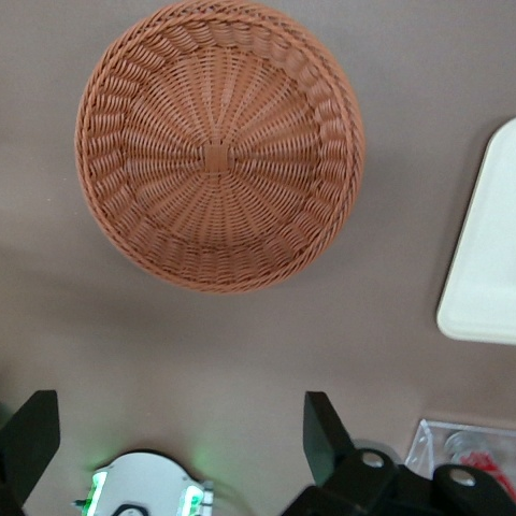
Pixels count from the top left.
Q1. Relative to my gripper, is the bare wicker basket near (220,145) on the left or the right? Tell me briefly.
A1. Relative to the gripper, the bare wicker basket near (220,145) is on the right.

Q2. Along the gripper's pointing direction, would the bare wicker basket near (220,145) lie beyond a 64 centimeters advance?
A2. no

